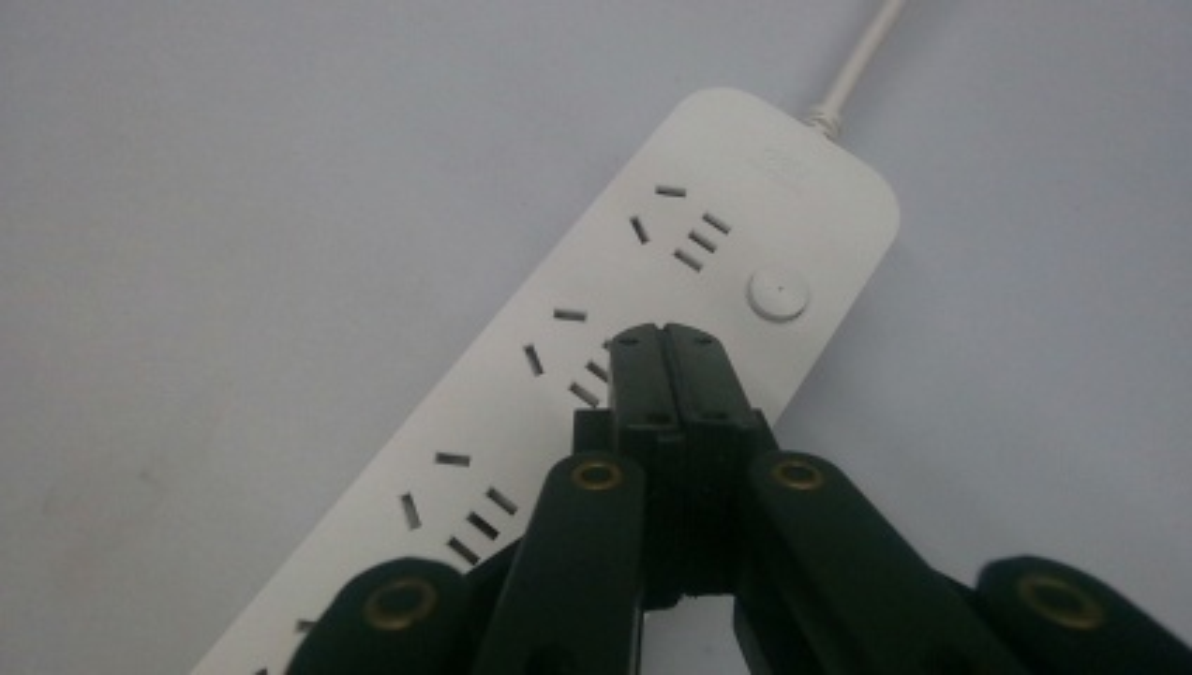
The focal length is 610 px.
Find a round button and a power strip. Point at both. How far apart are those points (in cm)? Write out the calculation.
Round button: pixel (777, 293), depth ~ 14.7 cm
Power strip: pixel (591, 381), depth ~ 14.0 cm
Gap in the image plane ~ 4.9 cm
Depth gap = 14.7 - 14.0 = 0.7 cm
Total distance = sqrt(gap in the image plane**2 + depth gap**2) = sqrt(4.9**2 + 0.7**2) = 4.9 cm
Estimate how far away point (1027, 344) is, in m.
0.181
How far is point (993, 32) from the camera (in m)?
0.216
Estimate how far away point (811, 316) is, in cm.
14.7
